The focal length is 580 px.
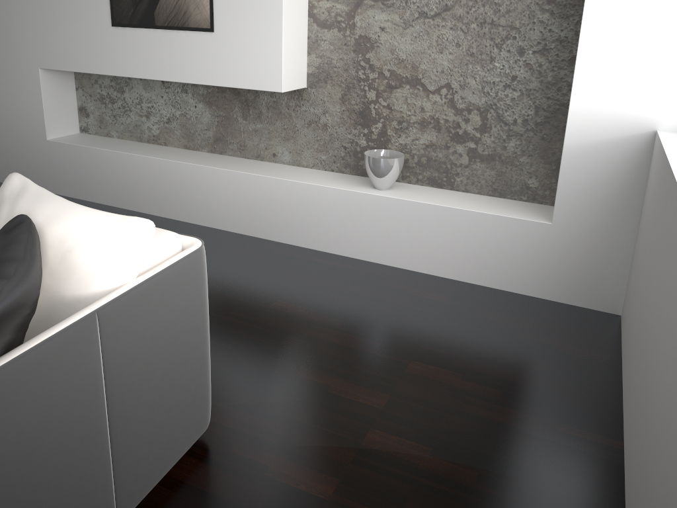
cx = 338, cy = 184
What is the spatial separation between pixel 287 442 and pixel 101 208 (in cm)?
256

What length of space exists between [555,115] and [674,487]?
204cm

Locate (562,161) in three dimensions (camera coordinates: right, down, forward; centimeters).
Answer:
(101, -10, 263)

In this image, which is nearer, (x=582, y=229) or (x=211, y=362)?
(x=211, y=362)

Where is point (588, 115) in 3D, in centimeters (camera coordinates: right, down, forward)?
(109, -30, 254)

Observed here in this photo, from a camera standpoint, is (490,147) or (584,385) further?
(490,147)

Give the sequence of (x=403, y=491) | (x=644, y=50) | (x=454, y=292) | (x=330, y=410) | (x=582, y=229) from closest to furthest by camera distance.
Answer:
(x=403, y=491)
(x=330, y=410)
(x=644, y=50)
(x=582, y=229)
(x=454, y=292)

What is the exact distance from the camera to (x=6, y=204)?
1.54m

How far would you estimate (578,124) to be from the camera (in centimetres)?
257

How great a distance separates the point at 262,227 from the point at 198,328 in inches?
69.9

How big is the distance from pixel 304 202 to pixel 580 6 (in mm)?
1703

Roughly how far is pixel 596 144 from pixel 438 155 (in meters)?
0.85

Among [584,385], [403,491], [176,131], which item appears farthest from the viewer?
[176,131]

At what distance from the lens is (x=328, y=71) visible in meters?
3.31

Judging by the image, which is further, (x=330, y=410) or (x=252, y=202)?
(x=252, y=202)

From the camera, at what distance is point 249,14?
3109 millimetres

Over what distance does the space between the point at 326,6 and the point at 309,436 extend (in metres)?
2.24

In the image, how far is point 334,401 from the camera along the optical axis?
2.03 m

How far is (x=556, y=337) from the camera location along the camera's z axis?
249cm

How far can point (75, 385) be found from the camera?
1.24 m

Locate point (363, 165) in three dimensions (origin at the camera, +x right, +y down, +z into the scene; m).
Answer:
(0.15, -0.11, 3.36)

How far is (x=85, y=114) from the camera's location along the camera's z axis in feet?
13.7

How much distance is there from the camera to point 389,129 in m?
3.24
